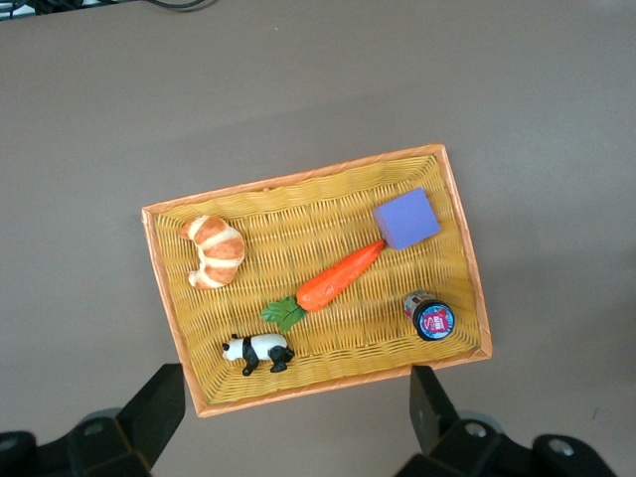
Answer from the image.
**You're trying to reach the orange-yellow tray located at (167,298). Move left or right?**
Relative to the gripper, the orange-yellow tray located at (167,298) is on the left.

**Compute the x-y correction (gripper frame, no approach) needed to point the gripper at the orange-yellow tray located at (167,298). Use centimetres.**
The sideways and vertical offset from the gripper's axis to the orange-yellow tray located at (167,298) is 18.9 centimetres left and 3.9 centimetres down.

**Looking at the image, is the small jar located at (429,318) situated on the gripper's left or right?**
The side of the gripper that the small jar located at (429,318) is on is the right.

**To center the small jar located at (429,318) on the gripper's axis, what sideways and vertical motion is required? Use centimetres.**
In the tool frame, pointing the fingers straight at the small jar located at (429,318) calls for a shift of 14.1 centimetres right and 5.5 centimetres down.

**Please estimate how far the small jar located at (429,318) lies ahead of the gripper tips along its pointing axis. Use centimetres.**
The remaining forward travel before the fingers are even with the small jar located at (429,318) is 29.7 centimetres.

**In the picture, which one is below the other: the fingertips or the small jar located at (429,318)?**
The fingertips appear below the small jar located at (429,318) in the picture.

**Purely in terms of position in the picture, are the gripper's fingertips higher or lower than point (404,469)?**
In the picture, the gripper's fingertips appear higher than point (404,469).

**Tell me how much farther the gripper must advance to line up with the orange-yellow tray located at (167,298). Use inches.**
The approach depth from the fingertips to the orange-yellow tray located at (167,298) is about 13.0 inches.

